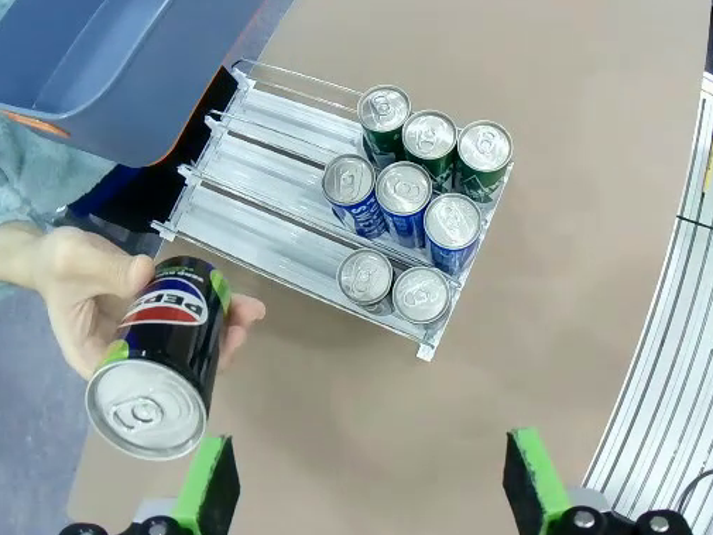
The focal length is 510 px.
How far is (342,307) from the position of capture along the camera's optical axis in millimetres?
582

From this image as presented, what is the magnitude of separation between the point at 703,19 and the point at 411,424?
0.731m

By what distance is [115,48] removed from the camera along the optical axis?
1.334 ft

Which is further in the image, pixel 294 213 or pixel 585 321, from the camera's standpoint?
pixel 294 213

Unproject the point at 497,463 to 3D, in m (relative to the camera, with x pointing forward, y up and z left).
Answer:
(0.526, -0.220, -0.158)

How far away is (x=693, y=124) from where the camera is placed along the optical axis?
1.824 ft

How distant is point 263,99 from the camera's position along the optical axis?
65.0 centimetres

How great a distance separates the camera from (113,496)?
1.935ft

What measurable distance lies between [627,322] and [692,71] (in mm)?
381

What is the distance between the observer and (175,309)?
21.8 cm

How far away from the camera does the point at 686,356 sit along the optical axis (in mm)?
627

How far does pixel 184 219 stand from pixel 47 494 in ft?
5.246

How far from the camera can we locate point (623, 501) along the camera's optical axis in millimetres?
603

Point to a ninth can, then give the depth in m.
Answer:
(172, 350), 0.194 m

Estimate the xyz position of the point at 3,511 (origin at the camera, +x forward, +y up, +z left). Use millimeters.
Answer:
(1549, -984, 1464)

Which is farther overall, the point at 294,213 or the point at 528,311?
the point at 294,213

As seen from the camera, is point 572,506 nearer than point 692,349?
Yes

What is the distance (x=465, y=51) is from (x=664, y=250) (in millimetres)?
361
